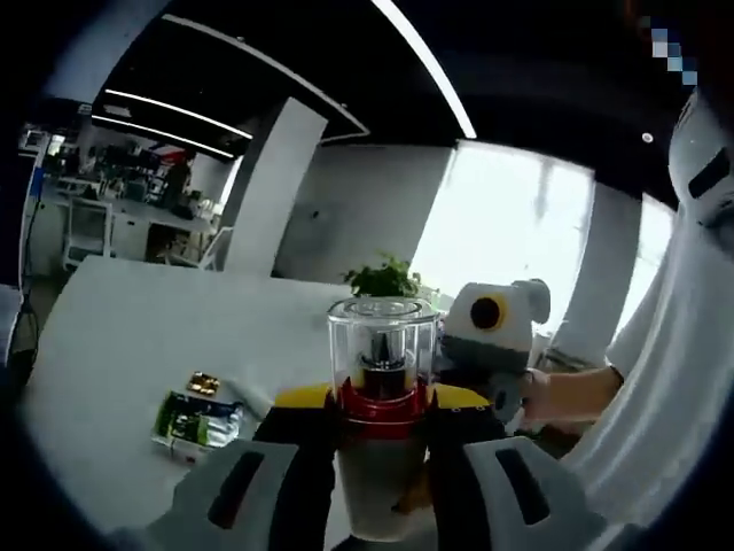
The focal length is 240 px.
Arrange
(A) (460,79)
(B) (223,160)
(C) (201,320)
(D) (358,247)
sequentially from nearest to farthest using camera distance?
(C) (201,320) → (A) (460,79) → (D) (358,247) → (B) (223,160)

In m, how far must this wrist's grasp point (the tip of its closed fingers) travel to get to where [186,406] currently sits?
0.41

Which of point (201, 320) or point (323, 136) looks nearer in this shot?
point (201, 320)

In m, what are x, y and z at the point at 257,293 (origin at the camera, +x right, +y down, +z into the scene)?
(-0.515, 0.079, 1.006)

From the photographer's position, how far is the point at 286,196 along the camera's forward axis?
9.417ft

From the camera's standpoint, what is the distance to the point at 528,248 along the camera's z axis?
6.890ft

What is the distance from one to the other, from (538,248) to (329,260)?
2607mm

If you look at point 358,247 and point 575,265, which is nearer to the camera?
point 575,265

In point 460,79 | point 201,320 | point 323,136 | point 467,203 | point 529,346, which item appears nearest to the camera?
point 529,346

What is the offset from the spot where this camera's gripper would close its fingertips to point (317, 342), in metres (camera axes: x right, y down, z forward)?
(-0.182, 0.173, 0.655)

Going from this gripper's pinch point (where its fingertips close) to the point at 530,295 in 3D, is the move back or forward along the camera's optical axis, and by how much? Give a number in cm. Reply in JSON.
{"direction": "forward", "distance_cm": 3.5}

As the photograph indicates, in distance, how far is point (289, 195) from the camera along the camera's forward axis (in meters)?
2.90

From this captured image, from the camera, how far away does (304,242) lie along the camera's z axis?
358.3 centimetres

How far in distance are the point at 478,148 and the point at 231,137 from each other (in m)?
5.06

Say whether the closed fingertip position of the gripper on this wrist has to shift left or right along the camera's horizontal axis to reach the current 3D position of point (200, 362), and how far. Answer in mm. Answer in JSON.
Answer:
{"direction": "left", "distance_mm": 392}

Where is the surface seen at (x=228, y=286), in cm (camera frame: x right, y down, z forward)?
(-63.5, 4.7, 94.4)

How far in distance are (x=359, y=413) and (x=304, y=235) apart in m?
3.72

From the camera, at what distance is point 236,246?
2.59m

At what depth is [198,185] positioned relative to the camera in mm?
4284

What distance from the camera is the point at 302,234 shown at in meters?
3.62

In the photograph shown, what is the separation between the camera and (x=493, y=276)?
229.3 cm

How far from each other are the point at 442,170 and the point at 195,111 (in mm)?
4702

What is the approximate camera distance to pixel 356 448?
77 millimetres

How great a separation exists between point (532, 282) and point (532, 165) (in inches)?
109.31

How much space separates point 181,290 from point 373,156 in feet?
10.13

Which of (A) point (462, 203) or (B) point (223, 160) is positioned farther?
(B) point (223, 160)

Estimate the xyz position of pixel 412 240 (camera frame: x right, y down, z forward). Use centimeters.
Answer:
(46.1, -40.6, 276.8)
